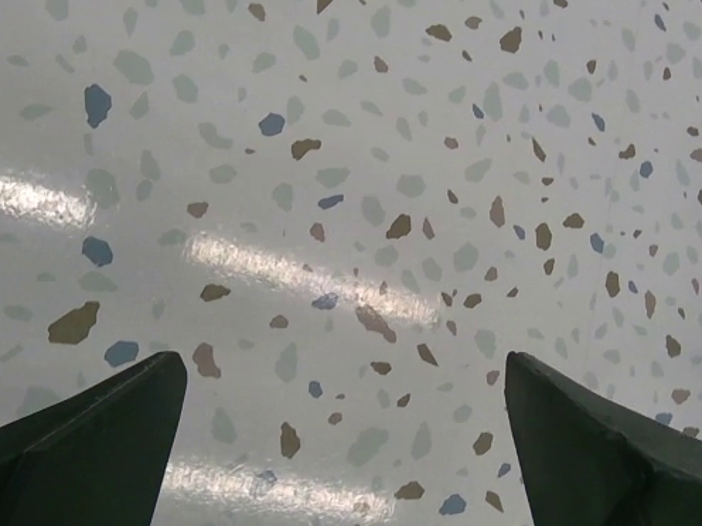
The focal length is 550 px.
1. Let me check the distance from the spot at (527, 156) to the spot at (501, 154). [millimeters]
21
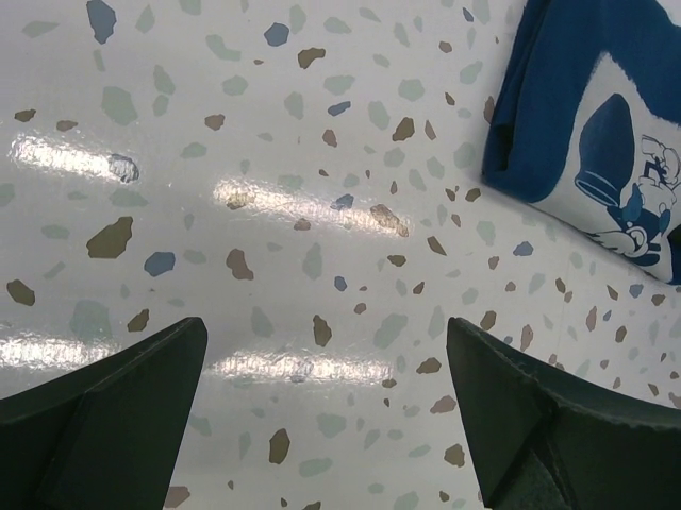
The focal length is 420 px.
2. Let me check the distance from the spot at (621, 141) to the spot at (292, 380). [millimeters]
286
